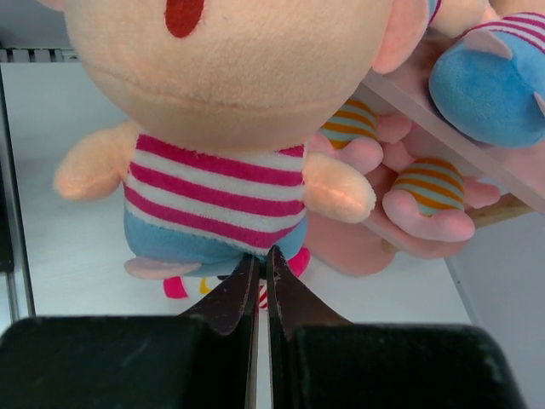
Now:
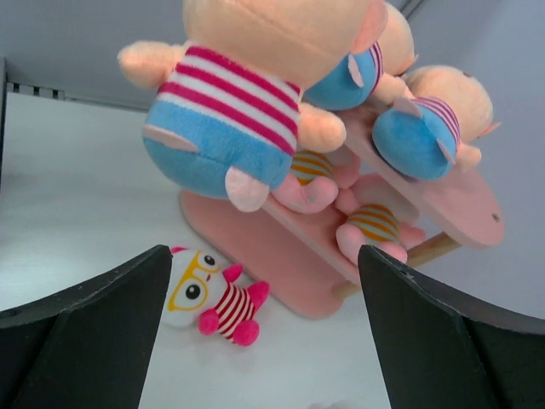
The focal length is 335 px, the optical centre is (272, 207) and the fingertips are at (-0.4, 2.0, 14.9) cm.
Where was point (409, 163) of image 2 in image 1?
[485, 128]
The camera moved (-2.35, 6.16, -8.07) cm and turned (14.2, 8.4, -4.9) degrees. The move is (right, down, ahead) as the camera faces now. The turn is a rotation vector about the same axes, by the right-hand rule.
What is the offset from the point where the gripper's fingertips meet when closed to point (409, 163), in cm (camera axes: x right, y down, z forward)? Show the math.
In image 1: (485, 128)
Lens distortion: small
Without the rotation = (485, 128) rotated by (-14.2, -8.4, 4.9) degrees = (420, 230)
Shift in y = 230 − 163 = 67 px
Pixels from centre = 230 − 207 = 23 px
Depth = (focal length × move down − pixels from centre × move ahead) ÷ shift = (335 × 6.16 − 23 × (-8.07)) ÷ 67 = (2063.6 − (-185.61)) ÷ 67 = 2249.21 ÷ 67 = 33.6 cm
Right of the camera = (x − centre x) × depth ÷ focal length = (409 − 272) × 33.6 ÷ 335 = 13.7 cm
Down from the camera = (y − centre y) × depth ÷ focal length = (163 − 207) × 33.6 ÷ 335 = -4.4 cm
Offset = (right, down, depth) − fingertips = (13.7, -4.4, 33.6) − (-0.4, 2.0, 14.9) = (14.1, -6.4, 18.7) cm
Would the fingertips close on that exact spot? no
